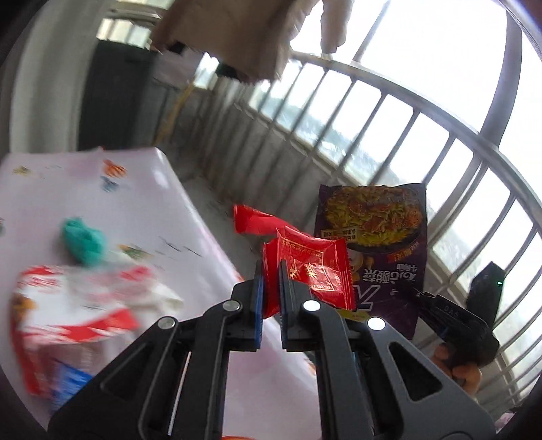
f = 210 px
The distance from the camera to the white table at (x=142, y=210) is 35.4 cm.
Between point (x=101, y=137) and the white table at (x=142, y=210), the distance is 71.0 cm.
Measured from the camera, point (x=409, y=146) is 58.6 cm away.
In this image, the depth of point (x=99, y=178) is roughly 34.6 cm.
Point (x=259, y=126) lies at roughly 110.7 cm from the camera.
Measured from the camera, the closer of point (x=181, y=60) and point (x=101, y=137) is point (x=101, y=137).
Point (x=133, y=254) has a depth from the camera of 27.4 cm.
